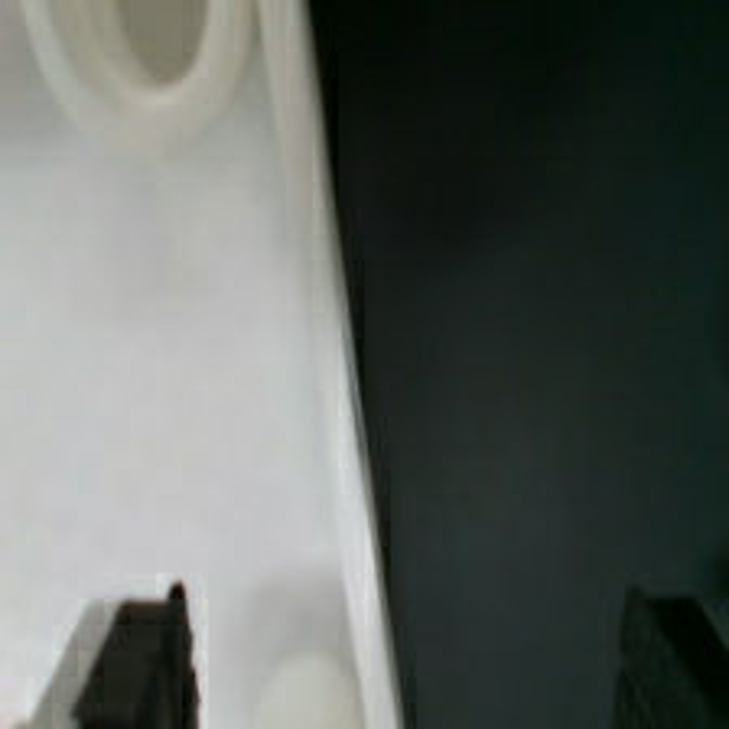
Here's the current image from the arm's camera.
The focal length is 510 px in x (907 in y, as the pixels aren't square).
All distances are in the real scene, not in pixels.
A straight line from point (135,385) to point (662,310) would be 13.3 centimetres long.
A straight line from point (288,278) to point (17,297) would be 6.2 centimetres long.
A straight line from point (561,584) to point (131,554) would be 11.8 centimetres long.
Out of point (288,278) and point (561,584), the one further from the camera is point (561,584).
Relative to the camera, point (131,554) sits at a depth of 13.4 centimetres.
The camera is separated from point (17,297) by 12.0 centimetres.
